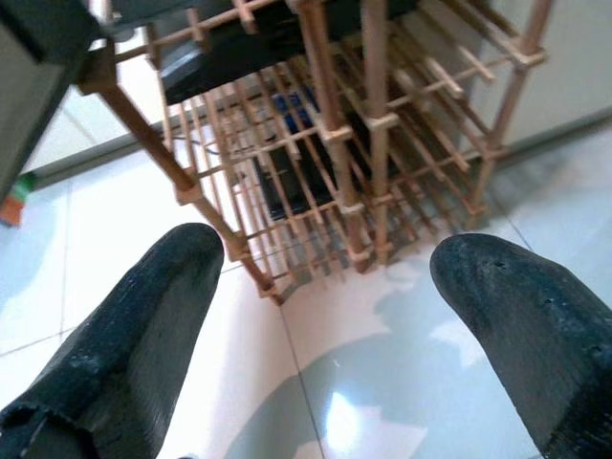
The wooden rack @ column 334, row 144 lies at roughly 50 centimetres from the camera.
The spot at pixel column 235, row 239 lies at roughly 63 centimetres from the camera.
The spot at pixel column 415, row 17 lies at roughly 62 centimetres from the camera.
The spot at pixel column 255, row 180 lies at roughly 100 centimetres from the camera.
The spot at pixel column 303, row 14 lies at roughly 36 centimetres from the camera.
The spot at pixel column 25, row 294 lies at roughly 101 centimetres from the camera.
